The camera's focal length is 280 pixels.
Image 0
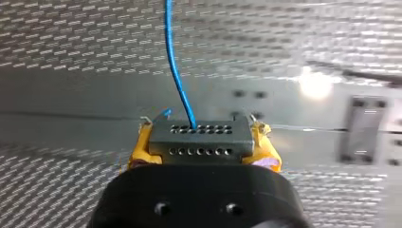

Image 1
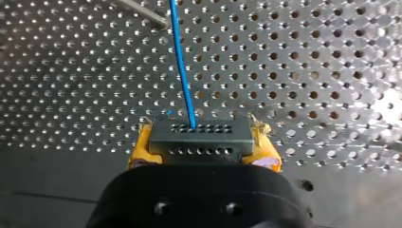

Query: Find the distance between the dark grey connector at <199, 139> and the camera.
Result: approximately 11.6 cm
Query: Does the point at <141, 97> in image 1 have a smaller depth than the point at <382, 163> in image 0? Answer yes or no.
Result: yes
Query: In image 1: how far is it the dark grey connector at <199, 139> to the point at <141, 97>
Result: approximately 23.2 cm
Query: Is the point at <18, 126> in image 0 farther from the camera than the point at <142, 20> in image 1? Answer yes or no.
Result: yes
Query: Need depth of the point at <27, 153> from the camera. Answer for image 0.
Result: approximately 42.9 cm
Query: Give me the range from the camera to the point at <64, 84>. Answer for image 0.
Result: approximately 40.6 cm
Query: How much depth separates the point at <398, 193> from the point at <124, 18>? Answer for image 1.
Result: approximately 4.7 cm
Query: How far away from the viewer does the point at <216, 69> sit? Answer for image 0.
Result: approximately 39.6 cm
